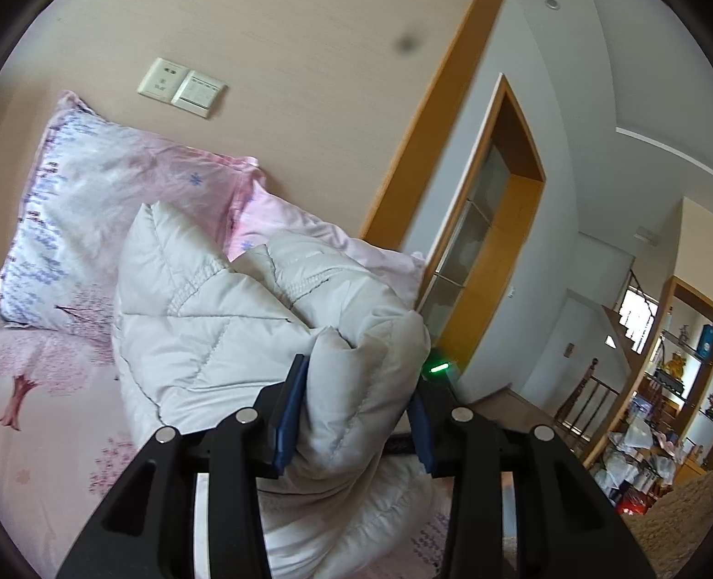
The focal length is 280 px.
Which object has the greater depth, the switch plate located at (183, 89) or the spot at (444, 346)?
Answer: The spot at (444, 346)
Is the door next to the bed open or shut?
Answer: Open
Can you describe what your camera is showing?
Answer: A gripper's black fingers are at a pale quilted jacket above a bed with pink floral bedding, with an open doorway leading to a hall with stairs and cluttered shelves.
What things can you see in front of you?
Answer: Bed, pillows, pale quilted jacket, wall socket and switch, doorway, stair railing, cluttered shelves
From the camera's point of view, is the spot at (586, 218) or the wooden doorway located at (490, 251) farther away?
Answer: The spot at (586, 218)
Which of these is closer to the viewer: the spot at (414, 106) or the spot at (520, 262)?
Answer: The spot at (414, 106)
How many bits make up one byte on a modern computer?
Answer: Eight
